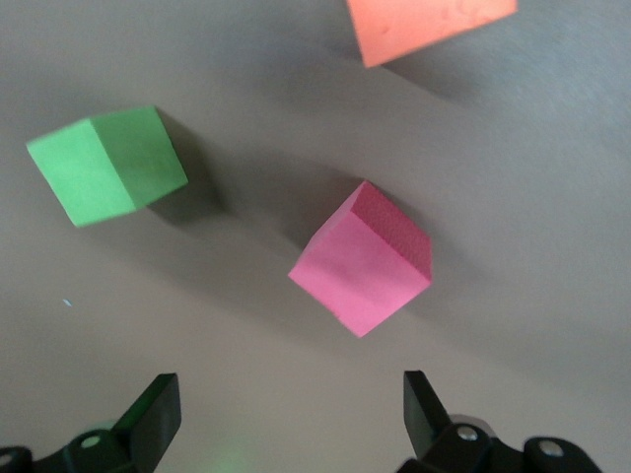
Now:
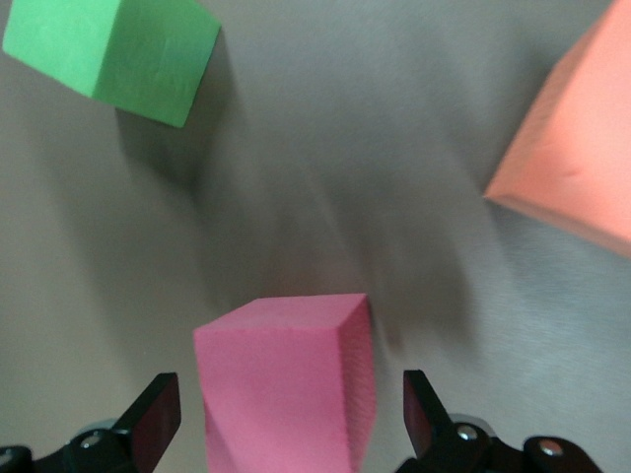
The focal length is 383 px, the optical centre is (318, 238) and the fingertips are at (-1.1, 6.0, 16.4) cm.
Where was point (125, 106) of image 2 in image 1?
[152, 199]
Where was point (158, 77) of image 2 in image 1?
[152, 167]
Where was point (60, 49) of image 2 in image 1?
[100, 199]
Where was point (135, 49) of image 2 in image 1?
[130, 164]
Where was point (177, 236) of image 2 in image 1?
[241, 242]
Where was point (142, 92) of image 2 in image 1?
[153, 182]
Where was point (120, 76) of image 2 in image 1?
[137, 185]
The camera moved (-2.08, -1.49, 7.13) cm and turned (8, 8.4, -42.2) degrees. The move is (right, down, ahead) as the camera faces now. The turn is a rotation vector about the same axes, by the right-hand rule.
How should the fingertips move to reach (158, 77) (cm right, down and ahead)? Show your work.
Match in image 1: (152, 167)
Lens distortion: small
Without the rotation = (152, 167) rotated by (-8, -8.4, 42.2) degrees = (170, 99)
Disparity in y = 99 − 77 = 22 px
Pixels from centre = 99 − 238 = -139 px
Depth = (focal length × move down − pixels from centre × move ahead) / disparity = (383 × (-1.49) − (-139) × 7.13) / 22 = (-570.67 − (-991.07)) / 22 = 420.4 / 22 = 19.1 cm
Right of the camera = (x − centre x) × depth / focal length = (158 − 318) × 19.1 / 383 = -8.0 cm
Down from the camera = (y − centre y) × depth / focal length = (77 − 238) × 19.1 / 383 = -8.0 cm
From the fingertips = (right, down, depth) − fingertips = (-8.0, -8.0, 19.1) − (-1.1, 6.0, 16.4) = (-6.9, -14.0, 2.7) cm
Between the fingers? no
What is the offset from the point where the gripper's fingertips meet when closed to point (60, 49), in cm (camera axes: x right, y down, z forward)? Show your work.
Match in image 1: (100, 199)
Lens distortion: small
Without the rotation = (100, 199) rotated by (-8, -8.4, 42.2) degrees = (104, 83)
Disparity in x = 104 − 60 = 44 px
Pixels from centre = 104 − 318 = -214 px
Depth = (focal length × move right − pixels from centre × move ahead) / disparity = (383 × (-2.08) − (-214) × 7.13) / 44 = (-796.64 − (-1525.82)) / 44 = 729.18 / 44 = 16.6 cm
Right of the camera ≈ -11.3 cm
Down from the camera ≈ -8.3 cm
From the fingertips = (right, down, depth) − fingertips = (-11.3, -8.3, 16.6) − (-1.1, 6.0, 16.4) = (-10.2, -14.3, 0.2) cm
Between the fingers? no
